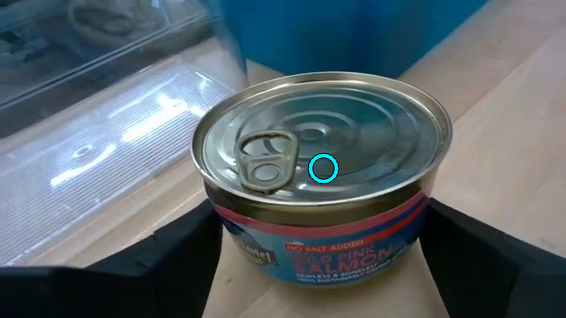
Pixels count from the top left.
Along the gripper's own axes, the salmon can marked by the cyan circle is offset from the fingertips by zero inches to the right, one inch up and one inch back.
